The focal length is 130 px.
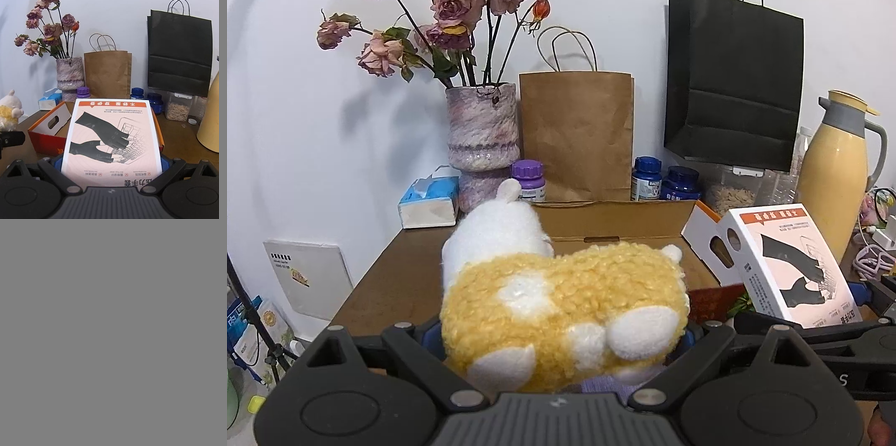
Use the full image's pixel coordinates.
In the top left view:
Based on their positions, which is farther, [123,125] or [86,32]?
[86,32]

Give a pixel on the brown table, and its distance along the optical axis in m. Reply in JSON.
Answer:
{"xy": [181, 143], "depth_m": 0.352}

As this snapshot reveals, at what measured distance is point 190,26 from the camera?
0.341 meters

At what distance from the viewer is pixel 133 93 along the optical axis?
56.8cm

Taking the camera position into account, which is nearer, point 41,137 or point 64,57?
point 41,137

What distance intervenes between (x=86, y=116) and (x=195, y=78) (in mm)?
460

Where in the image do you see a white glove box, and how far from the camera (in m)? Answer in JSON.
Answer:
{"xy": [112, 134], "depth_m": 0.119}

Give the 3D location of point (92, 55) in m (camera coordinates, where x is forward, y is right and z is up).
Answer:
(0.537, -0.074, 0.242)

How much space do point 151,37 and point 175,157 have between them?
1.353 feet

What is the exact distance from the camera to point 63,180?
0.193ft

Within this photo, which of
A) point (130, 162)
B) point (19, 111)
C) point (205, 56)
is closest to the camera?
point (130, 162)

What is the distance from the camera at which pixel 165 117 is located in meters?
0.516

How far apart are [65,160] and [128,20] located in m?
0.610

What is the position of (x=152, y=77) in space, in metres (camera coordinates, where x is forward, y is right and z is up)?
(0.453, 0.158, 0.121)

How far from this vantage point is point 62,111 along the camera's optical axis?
45.8 centimetres

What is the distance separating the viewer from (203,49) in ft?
1.147

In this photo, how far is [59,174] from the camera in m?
0.065

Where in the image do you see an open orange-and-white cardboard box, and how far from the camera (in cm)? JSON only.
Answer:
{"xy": [49, 128], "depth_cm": 38.1}

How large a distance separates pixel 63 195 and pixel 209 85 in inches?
21.59

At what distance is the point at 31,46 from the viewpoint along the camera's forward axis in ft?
1.383
